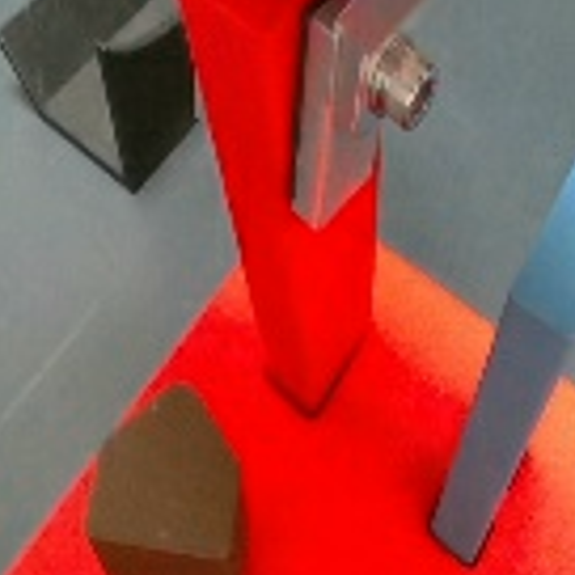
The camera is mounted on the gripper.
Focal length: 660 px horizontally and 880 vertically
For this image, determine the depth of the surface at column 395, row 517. Estimated at 22.7 centimeters.
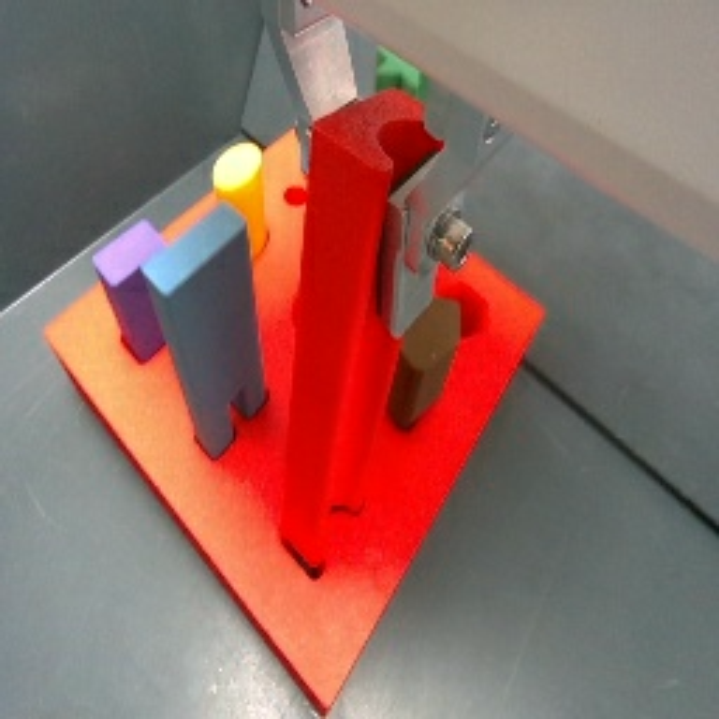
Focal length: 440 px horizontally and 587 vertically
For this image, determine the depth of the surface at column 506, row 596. Estimated at 26.5 centimeters.
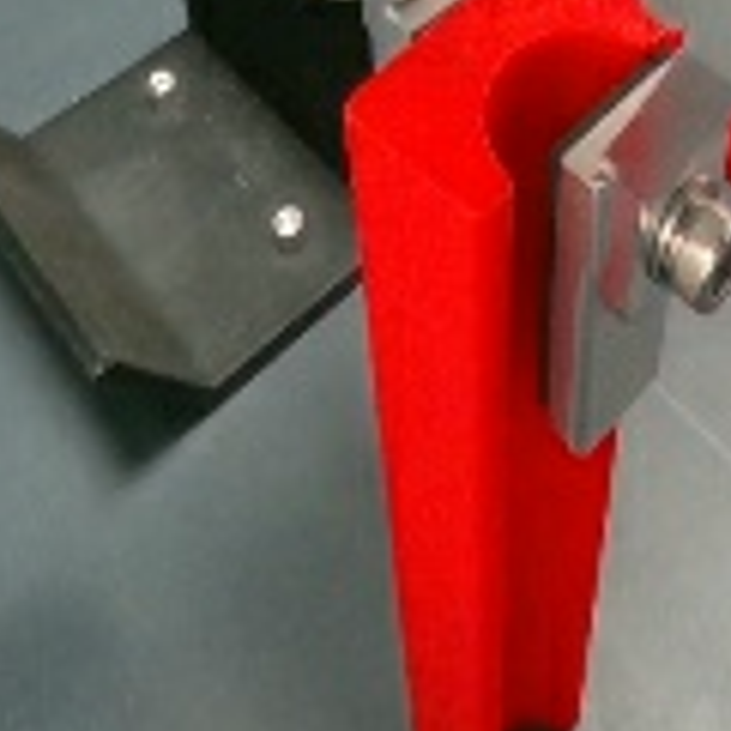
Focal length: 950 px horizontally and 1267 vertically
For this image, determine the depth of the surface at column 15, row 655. Estimated at 25.9 centimeters.
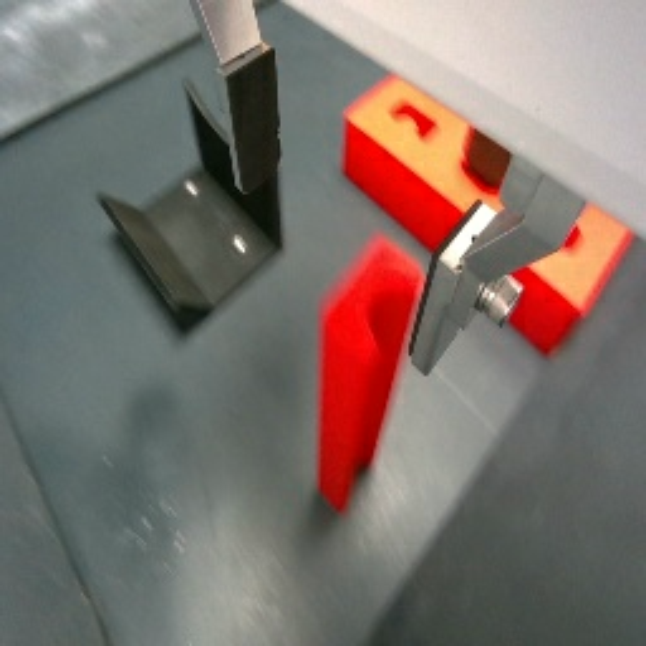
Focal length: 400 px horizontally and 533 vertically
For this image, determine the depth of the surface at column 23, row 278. Estimated at 34.2 centimeters.
